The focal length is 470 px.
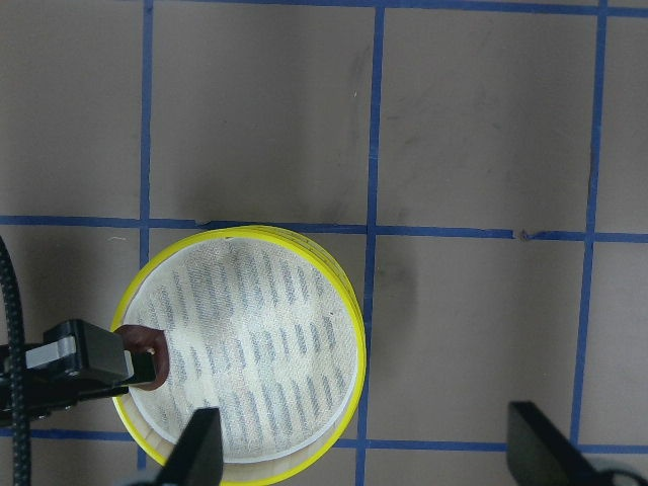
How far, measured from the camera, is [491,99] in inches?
19.60

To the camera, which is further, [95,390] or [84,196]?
[84,196]

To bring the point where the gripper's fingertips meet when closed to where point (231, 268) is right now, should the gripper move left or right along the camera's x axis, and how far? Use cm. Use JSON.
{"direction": "left", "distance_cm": 9.9}

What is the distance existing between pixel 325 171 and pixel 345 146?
35 mm

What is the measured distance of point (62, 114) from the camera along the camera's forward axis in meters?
0.496

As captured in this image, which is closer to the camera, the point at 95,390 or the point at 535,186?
the point at 95,390

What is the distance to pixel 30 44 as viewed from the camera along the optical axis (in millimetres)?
490

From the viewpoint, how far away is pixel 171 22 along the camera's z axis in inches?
19.29

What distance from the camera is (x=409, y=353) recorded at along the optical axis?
517 mm

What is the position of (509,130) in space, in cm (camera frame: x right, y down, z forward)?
(19.2, -11.8, 50.0)

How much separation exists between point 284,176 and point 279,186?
0.038ft

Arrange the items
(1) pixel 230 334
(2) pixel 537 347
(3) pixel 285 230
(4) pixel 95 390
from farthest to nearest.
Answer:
(2) pixel 537 347 > (3) pixel 285 230 > (1) pixel 230 334 > (4) pixel 95 390

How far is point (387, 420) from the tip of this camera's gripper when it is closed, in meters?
0.393

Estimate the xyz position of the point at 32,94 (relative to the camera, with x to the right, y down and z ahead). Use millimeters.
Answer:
(-315, -154, 494)

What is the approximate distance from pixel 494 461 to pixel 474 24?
18.85 inches

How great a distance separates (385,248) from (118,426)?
35.6 cm

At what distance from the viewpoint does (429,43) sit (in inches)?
19.42

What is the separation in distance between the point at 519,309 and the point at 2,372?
46.7 cm

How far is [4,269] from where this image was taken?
293mm

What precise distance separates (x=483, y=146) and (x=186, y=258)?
0.326m

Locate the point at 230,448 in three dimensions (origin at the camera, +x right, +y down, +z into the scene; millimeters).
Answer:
(-92, 192, 431)

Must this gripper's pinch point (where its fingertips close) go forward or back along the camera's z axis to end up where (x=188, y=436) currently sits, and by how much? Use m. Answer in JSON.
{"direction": "back", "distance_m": 0.034}

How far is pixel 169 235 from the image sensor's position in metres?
0.506

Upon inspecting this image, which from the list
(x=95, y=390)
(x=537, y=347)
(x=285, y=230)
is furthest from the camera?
(x=537, y=347)

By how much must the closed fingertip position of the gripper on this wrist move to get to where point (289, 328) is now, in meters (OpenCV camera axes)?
(-0.048, 0.021, 0.266)

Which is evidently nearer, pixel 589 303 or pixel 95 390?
pixel 95 390

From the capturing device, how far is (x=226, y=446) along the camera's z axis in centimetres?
43.1
